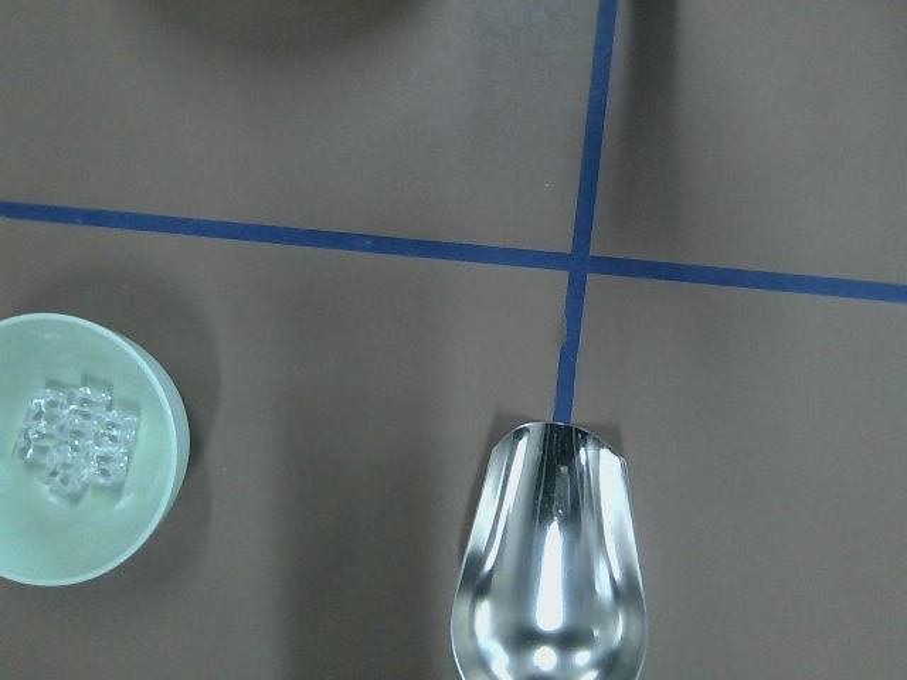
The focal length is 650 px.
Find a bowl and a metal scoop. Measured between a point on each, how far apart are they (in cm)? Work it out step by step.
Bowl: pixel (61, 539), depth ~ 36.1 cm
Metal scoop: pixel (549, 605), depth ~ 34.0 cm
Gap across the image ~ 26.7 cm
Depth gap = 36.1 - 34.0 = 2.1 cm
Total distance = sqrt(gap across the image**2 + depth gap**2) = sqrt(26.7**2 + 2.1**2) = 26.8 cm
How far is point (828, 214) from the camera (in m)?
0.355
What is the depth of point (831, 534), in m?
0.355
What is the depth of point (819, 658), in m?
0.355
